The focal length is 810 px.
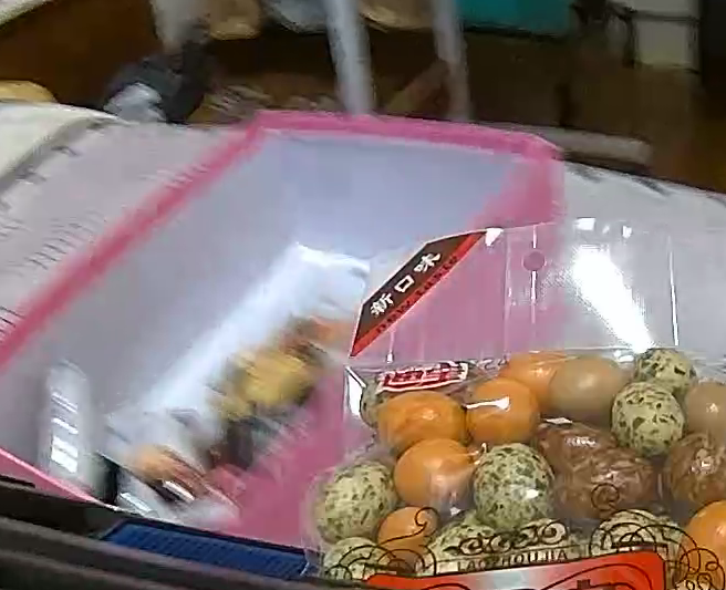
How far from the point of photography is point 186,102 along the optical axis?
1342 millimetres

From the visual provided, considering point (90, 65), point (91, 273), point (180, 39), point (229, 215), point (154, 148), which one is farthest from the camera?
point (180, 39)

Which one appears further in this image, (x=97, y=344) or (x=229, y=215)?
(x=229, y=215)

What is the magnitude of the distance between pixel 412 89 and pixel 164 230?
3.129 ft

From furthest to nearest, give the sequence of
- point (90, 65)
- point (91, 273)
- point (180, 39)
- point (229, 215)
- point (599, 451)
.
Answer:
point (180, 39) → point (90, 65) → point (229, 215) → point (91, 273) → point (599, 451)

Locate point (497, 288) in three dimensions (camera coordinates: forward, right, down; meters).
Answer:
(0.188, 0.031, -0.002)

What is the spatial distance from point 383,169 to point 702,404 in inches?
14.88

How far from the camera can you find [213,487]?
0.345 metres

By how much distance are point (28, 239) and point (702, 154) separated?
3.901 ft

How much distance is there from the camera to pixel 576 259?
0.189 metres

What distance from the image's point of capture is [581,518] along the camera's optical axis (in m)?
0.132

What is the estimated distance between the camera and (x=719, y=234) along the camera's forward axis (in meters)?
0.522

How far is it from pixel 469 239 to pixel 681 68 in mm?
1750

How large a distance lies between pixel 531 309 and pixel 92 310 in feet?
1.087

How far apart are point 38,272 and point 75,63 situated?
2.672 ft

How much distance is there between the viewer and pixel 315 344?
16.93 inches

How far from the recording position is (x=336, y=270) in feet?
1.850

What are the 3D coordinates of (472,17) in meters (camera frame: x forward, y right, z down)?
(1.511, 0.188, -0.534)

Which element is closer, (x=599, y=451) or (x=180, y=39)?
(x=599, y=451)

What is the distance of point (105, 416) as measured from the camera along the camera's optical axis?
47.1cm

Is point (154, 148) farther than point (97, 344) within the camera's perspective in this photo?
Yes

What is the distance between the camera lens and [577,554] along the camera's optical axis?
0.125m

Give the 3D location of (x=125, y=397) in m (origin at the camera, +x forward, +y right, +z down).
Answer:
(0.482, -0.143, 0.057)
